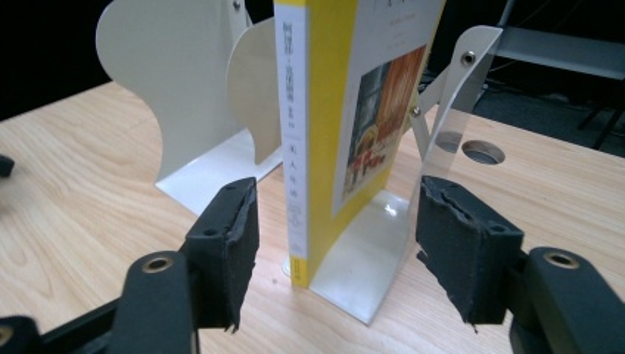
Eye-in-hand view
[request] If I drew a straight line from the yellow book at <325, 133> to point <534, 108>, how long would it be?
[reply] 201.9cm
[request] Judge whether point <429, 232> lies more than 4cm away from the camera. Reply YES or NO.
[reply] YES
